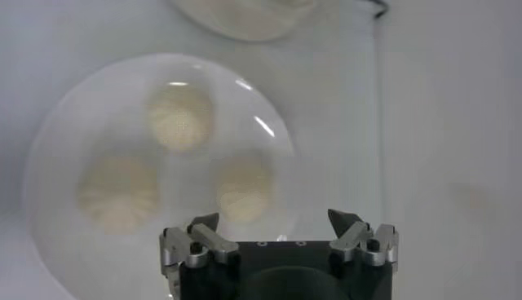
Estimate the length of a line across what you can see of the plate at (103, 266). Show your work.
Physical size ≈ 31.8 cm
Opposite edges: (32, 234), (275, 111)
Size in the image = √((275 - 32)² + (234 - 111)²) = 272 px
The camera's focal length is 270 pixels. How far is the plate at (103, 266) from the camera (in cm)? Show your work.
Depth = focal length × physical size / size in the image = 270 × 31.8 / 272 = 31.6 cm
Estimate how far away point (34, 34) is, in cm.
29.5
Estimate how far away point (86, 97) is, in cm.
29.6
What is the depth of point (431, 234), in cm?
41.9
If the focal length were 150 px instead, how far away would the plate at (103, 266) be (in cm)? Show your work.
Depth = focal length × physical size / size in the image = 150 × 31.8 / 272 = 17.5 cm
